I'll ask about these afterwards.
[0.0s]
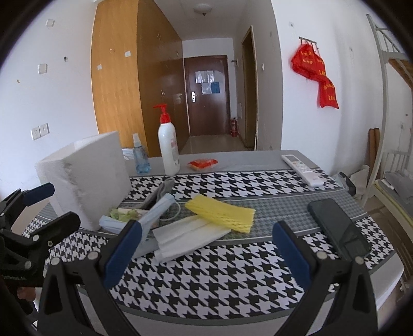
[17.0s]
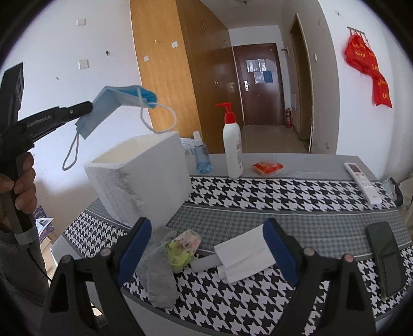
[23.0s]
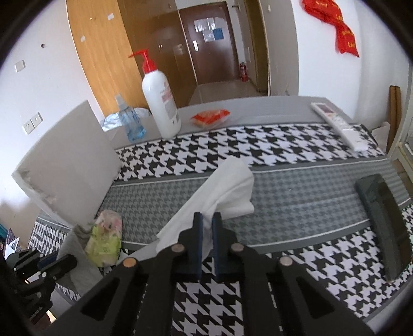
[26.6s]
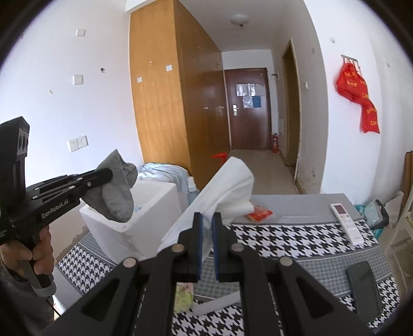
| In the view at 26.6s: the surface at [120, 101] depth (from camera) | 1269 millimetres |
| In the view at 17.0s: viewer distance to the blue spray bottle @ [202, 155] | 461 millimetres |
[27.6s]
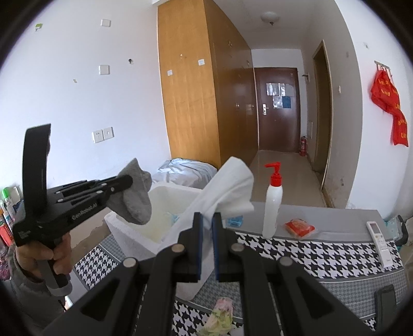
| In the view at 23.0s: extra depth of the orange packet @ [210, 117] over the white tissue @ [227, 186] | 183 millimetres |
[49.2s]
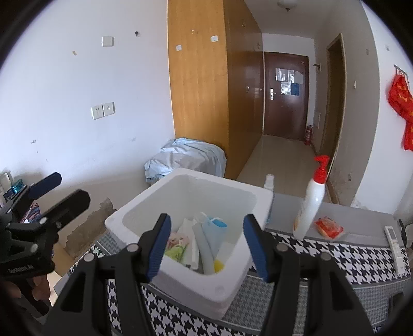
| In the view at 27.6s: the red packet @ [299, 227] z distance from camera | 355 millimetres |
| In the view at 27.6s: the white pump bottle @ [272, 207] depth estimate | 335 millimetres |
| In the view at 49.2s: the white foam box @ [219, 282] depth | 113 millimetres |
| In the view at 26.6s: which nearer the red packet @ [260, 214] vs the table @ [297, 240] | The table |
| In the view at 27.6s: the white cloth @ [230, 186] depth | 126 millimetres |
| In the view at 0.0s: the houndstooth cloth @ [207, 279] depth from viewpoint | 175 millimetres |
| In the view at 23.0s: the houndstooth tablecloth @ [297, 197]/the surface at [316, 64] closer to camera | The houndstooth tablecloth @ [297, 197] |
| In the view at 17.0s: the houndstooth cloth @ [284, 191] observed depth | 338 millimetres |
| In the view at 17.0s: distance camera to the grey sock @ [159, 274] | 185 millimetres |
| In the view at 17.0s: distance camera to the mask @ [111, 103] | 195 millimetres |
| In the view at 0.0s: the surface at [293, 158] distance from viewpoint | 459 millimetres |
